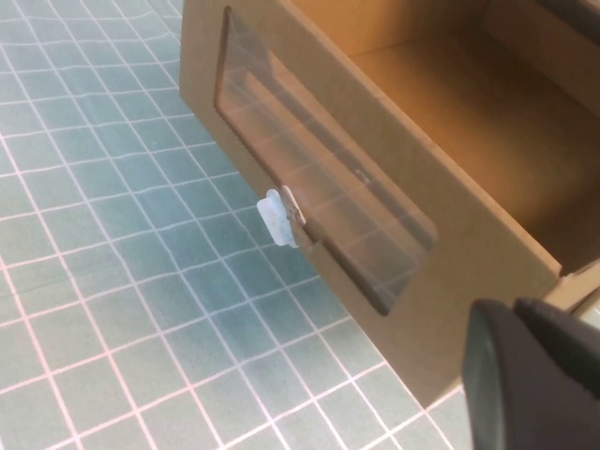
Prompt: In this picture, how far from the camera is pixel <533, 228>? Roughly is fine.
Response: Somewhere near 41 cm.

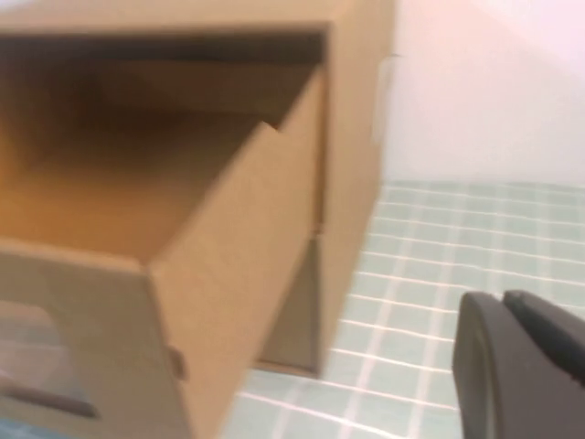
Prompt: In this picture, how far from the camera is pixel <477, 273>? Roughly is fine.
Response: Somewhere near 56 cm.

